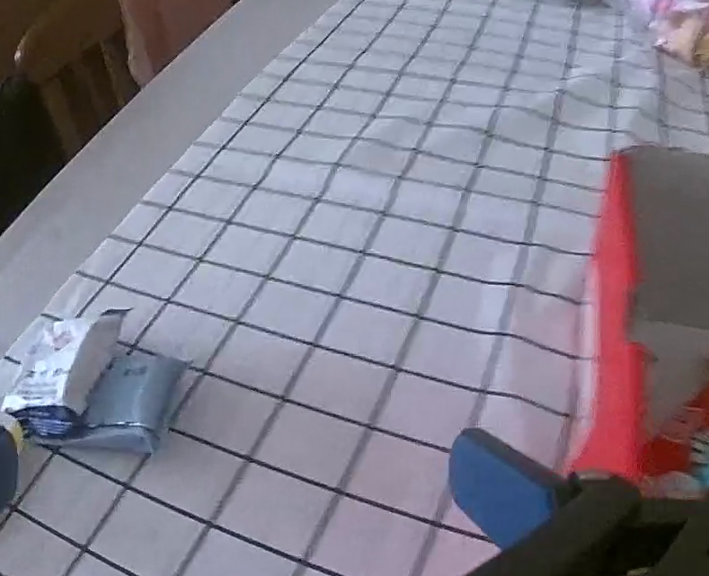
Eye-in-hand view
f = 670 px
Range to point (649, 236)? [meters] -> 0.321 m
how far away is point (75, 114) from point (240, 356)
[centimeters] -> 57.7 cm
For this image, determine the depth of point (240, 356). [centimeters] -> 35.6 cm
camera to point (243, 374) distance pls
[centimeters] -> 34.8 cm
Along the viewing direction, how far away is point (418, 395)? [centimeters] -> 33.4 cm
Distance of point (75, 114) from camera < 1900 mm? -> Yep
